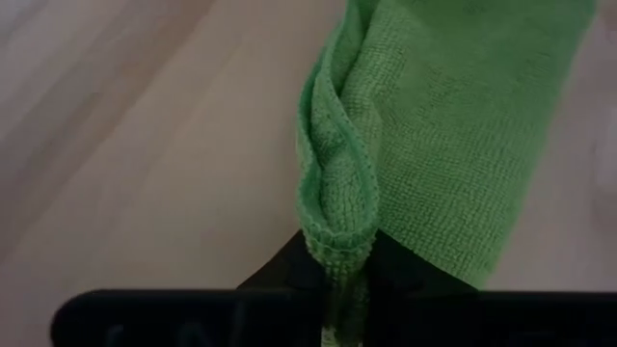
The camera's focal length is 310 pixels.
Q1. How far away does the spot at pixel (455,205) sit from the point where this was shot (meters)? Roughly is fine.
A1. 0.13

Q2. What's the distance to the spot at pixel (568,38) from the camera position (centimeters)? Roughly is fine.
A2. 16

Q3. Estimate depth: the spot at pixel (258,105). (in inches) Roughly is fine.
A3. 5

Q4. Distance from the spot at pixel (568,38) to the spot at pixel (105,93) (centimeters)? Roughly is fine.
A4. 22

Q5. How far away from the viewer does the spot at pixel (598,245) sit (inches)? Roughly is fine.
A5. 6

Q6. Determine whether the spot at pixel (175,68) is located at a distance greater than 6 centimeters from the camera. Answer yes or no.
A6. Yes

